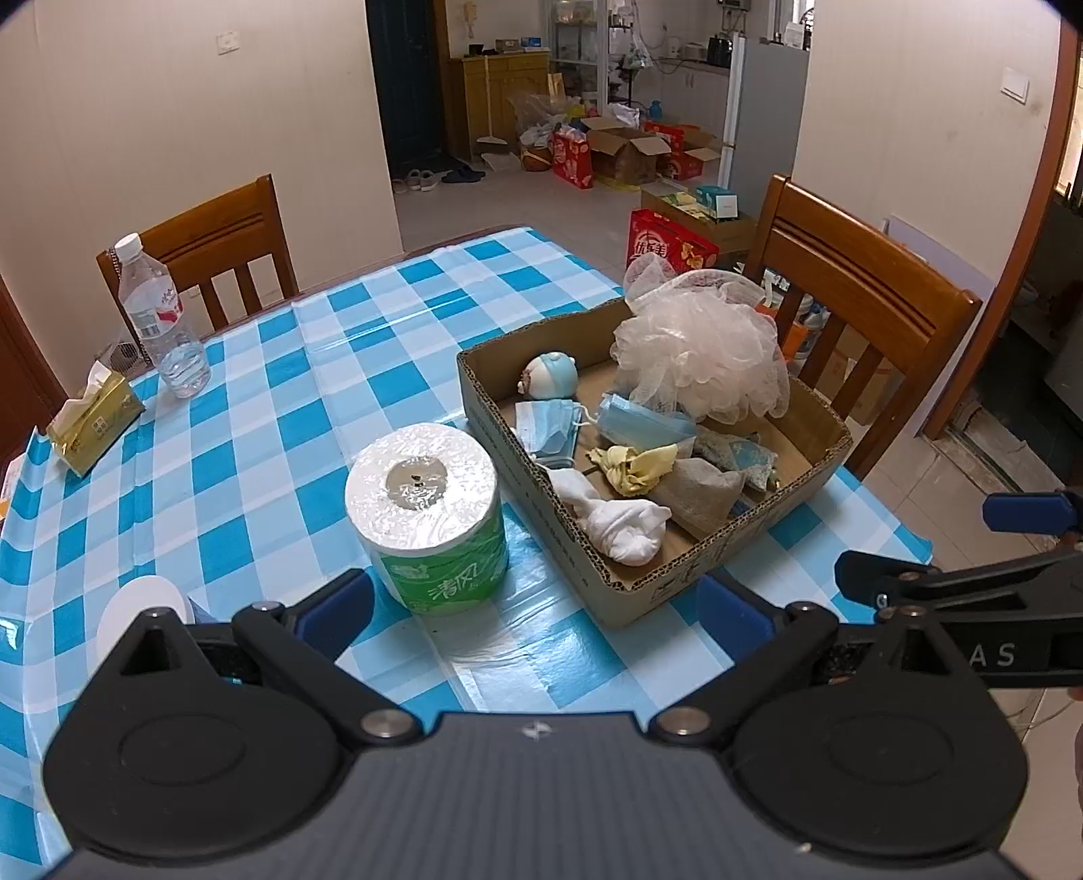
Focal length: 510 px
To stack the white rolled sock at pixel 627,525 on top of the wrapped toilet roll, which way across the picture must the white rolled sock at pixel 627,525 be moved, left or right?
left
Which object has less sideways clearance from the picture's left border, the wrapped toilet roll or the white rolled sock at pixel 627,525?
the wrapped toilet roll
